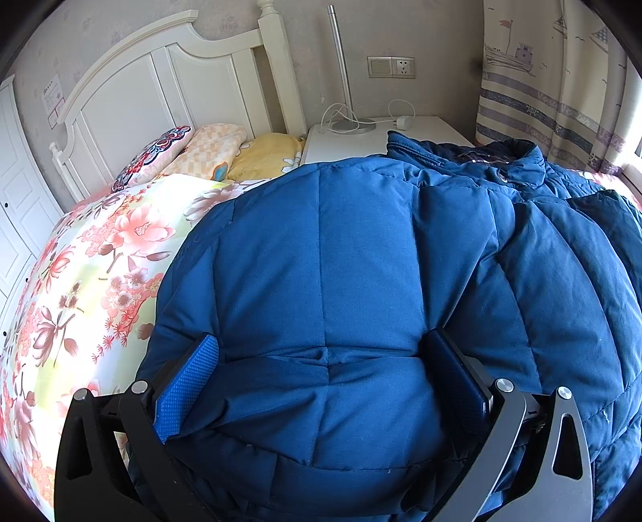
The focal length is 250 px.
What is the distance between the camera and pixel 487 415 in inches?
2.06

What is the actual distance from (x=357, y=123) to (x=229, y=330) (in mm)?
846

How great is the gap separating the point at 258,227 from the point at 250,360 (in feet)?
0.195

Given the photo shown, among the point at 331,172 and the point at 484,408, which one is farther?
the point at 331,172

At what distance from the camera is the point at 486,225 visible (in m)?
0.105

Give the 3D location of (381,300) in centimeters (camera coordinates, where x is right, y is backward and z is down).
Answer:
(2.4, -9.9, 1.4)

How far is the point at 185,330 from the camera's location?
0.102 m

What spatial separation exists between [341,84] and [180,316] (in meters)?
0.915

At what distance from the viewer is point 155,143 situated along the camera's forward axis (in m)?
0.623

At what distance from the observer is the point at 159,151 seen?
585 mm

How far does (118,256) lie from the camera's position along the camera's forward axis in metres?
0.195

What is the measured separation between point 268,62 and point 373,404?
0.956 metres

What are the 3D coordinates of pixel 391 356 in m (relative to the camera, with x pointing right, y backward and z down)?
(0.028, -0.092, 0.036)

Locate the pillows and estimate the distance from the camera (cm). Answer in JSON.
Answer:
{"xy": [193, 151], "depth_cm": 64.4}

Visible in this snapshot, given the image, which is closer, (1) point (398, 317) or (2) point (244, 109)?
(1) point (398, 317)

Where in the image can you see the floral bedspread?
[100, 261]

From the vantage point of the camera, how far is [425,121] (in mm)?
733

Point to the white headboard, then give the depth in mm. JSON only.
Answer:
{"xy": [161, 88], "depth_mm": 639}

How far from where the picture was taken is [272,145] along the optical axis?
740 millimetres

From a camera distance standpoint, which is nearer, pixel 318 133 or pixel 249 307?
pixel 249 307
